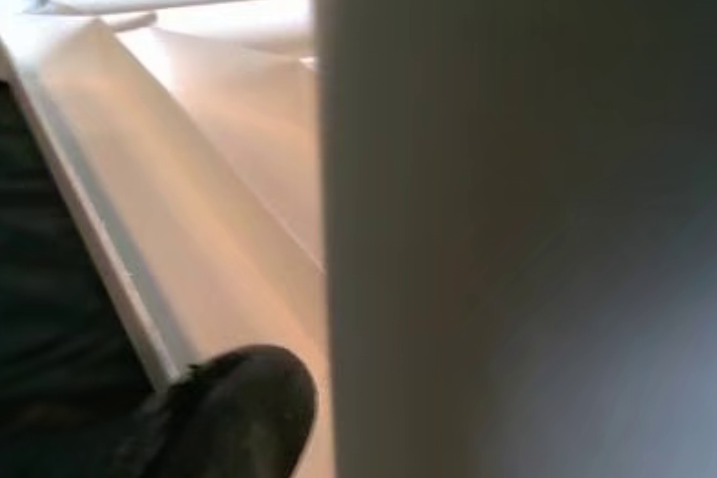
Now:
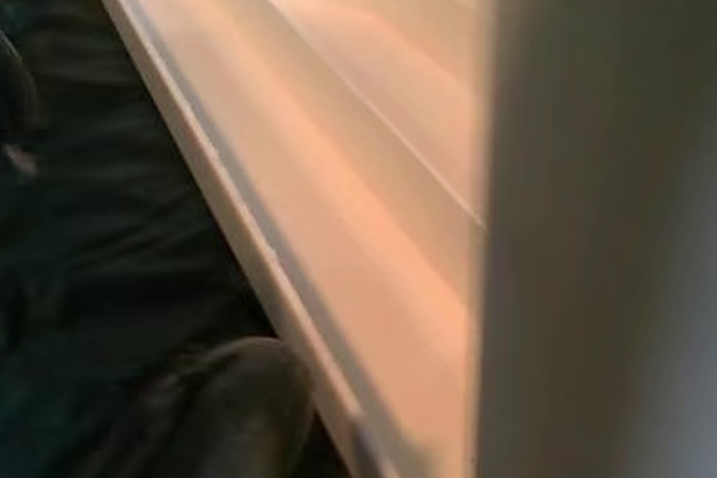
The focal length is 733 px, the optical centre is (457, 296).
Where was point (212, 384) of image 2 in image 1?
on the gripper
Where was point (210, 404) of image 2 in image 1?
on the gripper
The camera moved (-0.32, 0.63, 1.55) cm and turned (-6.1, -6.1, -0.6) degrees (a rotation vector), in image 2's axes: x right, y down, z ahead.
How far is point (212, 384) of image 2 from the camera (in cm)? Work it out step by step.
Match in image 1: it moves with the camera, so can't triangulate
Depth ≈ 8.2 cm
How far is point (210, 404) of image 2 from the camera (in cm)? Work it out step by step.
Match in image 1: it moves with the camera, so can't triangulate
Depth ≈ 7.8 cm
